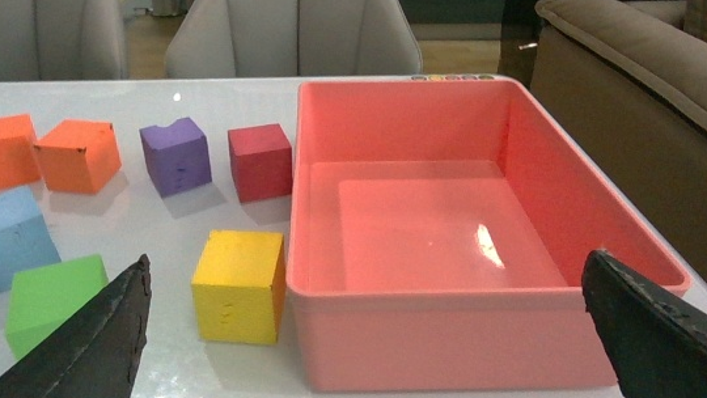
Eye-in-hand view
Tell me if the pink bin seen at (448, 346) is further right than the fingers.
Yes

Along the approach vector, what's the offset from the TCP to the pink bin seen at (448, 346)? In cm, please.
15 cm

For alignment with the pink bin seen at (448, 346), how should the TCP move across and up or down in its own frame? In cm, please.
Right 8 cm and down 21 cm

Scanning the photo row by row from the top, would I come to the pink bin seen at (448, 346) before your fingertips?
No

